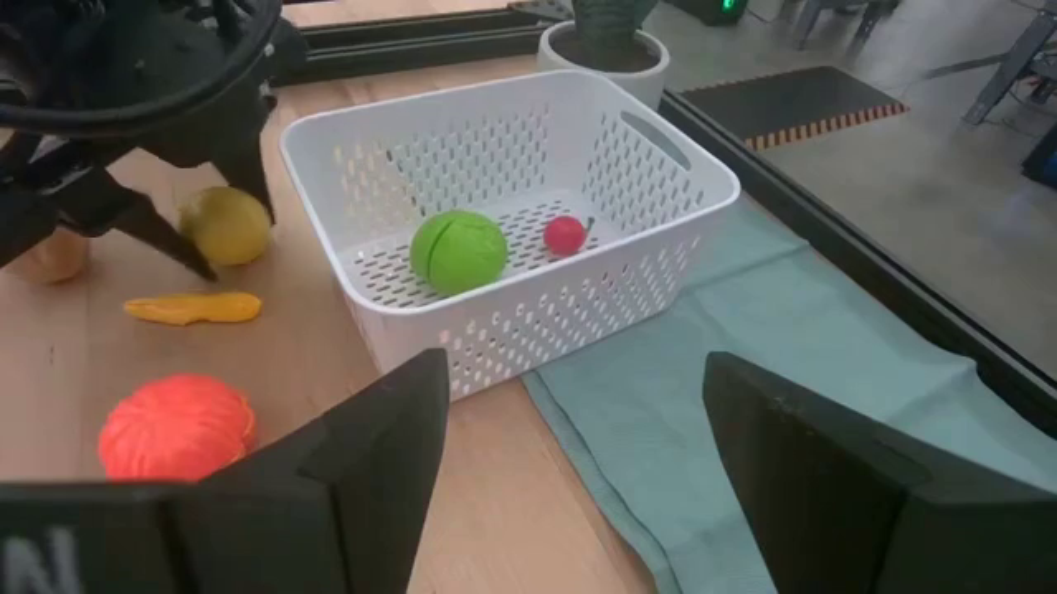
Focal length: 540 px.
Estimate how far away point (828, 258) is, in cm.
36.1
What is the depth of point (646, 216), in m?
0.329
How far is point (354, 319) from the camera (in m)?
0.294
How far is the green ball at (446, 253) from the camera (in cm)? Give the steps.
Real span ≈ 5.2 cm
Edges: (410, 253), (506, 253)
Apparent span = 506 - 410 = 96 px
Distance = focal length × real span / apparent span = 540 × 5.2 / 96 = 29.2 cm
